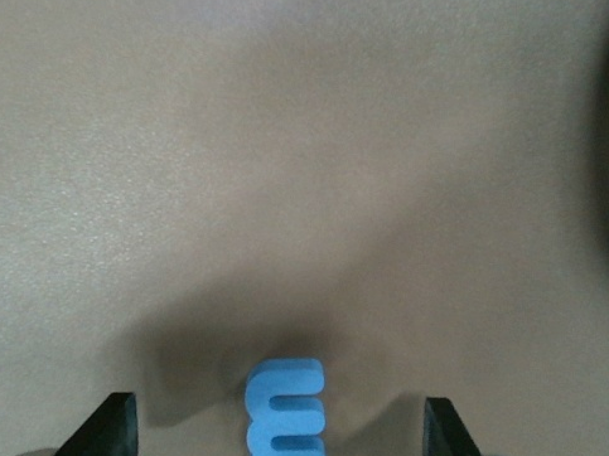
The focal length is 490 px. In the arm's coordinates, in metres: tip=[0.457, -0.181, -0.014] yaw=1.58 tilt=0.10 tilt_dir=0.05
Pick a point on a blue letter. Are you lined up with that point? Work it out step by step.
Blue letter: pixel (285, 417)
Spot straight below the gripper: (280, 420)
Offset right in the picture ≈ 0.003 m
Offset up in the picture ≈ 0.009 m
Picture right, in the arm's axes = (cos(yaw), sin(yaw)) = (cos(1.58), sin(1.58)) = (-0.009, 1.000)
Picture up, in the arm's axes = (-sin(yaw), cos(yaw)) = (-1.000, -0.009)
Move = offset right * picture right + offset up * picture up = 0.003 * (-0.009, 1.000) + 0.009 * (-1.000, -0.009) = (-0.009, 0.003) m
Goal = tip + move = (0.457, -0.181) + (-0.009, 0.003) = (0.448, -0.178) m
Length of the move = sqrt((-0.009)^2 + 0.003^2) = 0.009 m
Lined up (within 0.02 m)? 0.009 < 0.02, so yes
